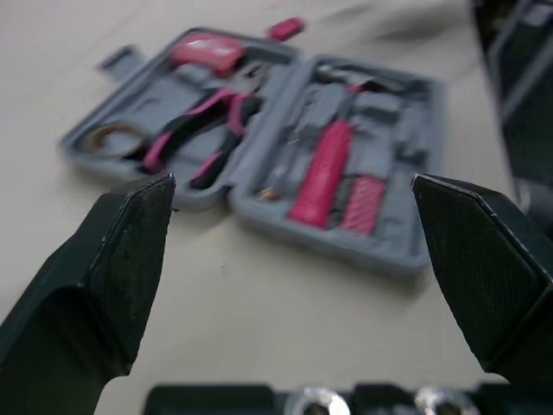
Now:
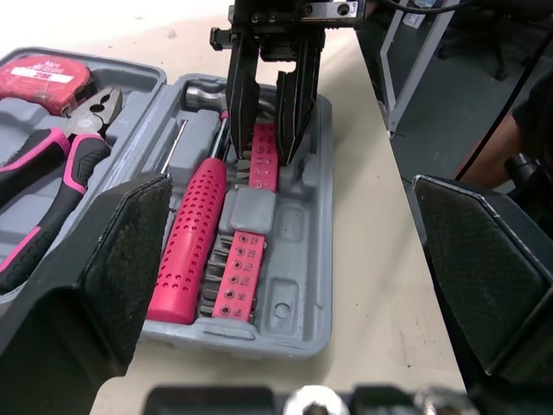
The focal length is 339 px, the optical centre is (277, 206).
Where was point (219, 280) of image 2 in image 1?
[345, 209]
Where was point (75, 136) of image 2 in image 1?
[234, 95]
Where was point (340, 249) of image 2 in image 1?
hidden
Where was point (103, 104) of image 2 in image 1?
[253, 73]
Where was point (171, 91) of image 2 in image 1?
[305, 67]
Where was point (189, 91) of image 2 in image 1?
[320, 68]
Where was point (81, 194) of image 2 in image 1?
[241, 136]
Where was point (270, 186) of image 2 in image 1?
[389, 146]
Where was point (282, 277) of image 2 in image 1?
[394, 216]
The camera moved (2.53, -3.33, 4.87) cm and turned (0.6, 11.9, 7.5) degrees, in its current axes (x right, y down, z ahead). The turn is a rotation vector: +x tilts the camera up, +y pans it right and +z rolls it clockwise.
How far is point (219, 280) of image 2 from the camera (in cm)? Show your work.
In image 1: (345, 209)
Lens distortion: small
Without the rotation = (345, 209) rotated by (-0.6, -11.9, -7.5) degrees = (274, 208)
Parallax in y = 208 - 280 = -72 px
Pixels from centre = 208 - 206 = 2 px
Depth = (focal length * move down - pixels from centre * move ahead) / parallax = (339 * (-3.33) - 2 * 4.87) / (-72) = (-1128.87 - 9.74) / (-72) = -1138.61 / (-72) = 15.8 cm
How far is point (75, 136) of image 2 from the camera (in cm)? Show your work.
In image 1: (234, 95)
Lens distortion: small
Without the rotation = (234, 95) rotated by (-0.6, -11.9, -7.5) degrees = (145, 105)
Parallax in x = 145 - 75 = 70 px
Pixels from centre = 145 - 277 = -132 px
Depth = (focal length * move right - pixels from centre * move ahead) / parallax = (339 * 2.53 - (-132) * 4.87) / 70 = (857.67 - (-642.84)) / 70 = 1500.51 / 70 = 21.4 cm
